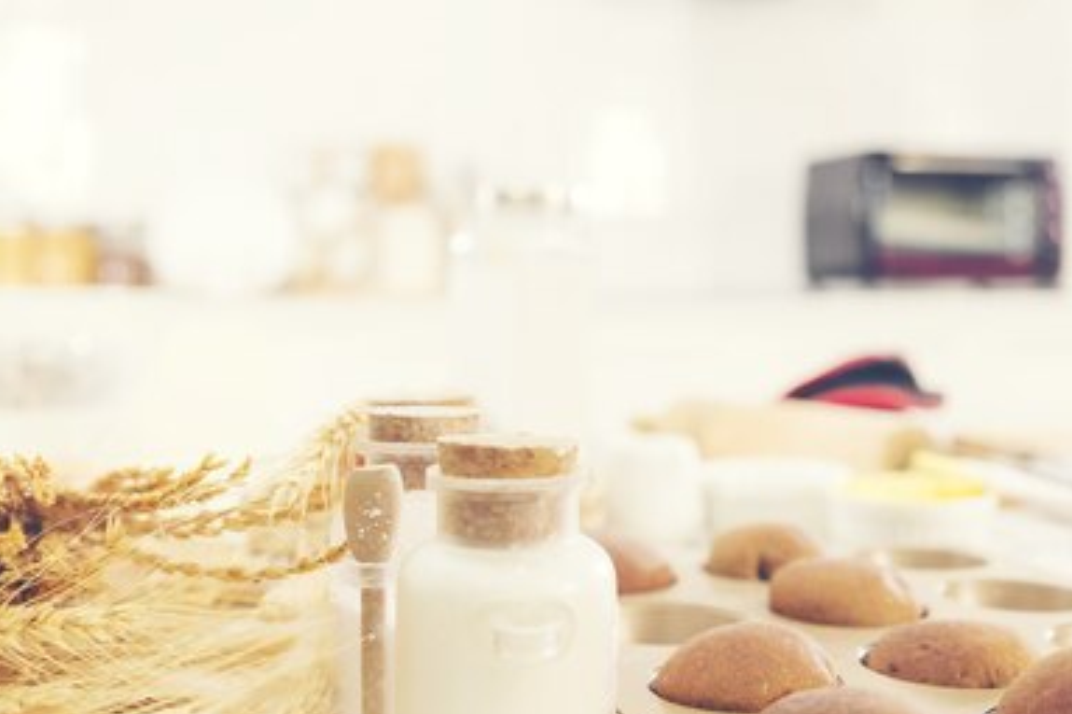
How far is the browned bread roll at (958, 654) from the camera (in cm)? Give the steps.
Endpoints: (867, 647), (1032, 659)
True size ≈ 8.2 cm
Apparent size = √((1032 - 867)² + (659 - 647)²) = 165 px
Focal length ≈ 1430 px
Distance = focal length × true size / apparent size = 1430 × 8.2 / 165 = 71.1 cm
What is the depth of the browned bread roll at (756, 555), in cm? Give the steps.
Endpoints: (707, 552), (822, 551)
True size ≈ 7.6 cm
Apparent size = √((822 - 707)² + (552 - 551)²) = 115 px
Distance = focal length × true size / apparent size = 1430 × 7.6 / 115 = 94.5 cm
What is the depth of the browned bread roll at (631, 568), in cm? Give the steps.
Endpoints: (595, 536), (676, 583)
True size ≈ 5.9 cm
Apparent size = √((676 - 595)² + (583 - 536)²) = 94 px
Distance = focal length × true size / apparent size = 1430 × 5.9 / 94 = 89.8 cm
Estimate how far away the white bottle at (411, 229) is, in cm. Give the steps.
Endpoints: (403, 144), (406, 294)
True size ≈ 34.1 cm
Apparent size = √((406 - 403)² + (294 - 144)²) = 150 px
Distance = focal length × true size / apparent size = 1430 × 34.1 / 150 = 325.1 cm
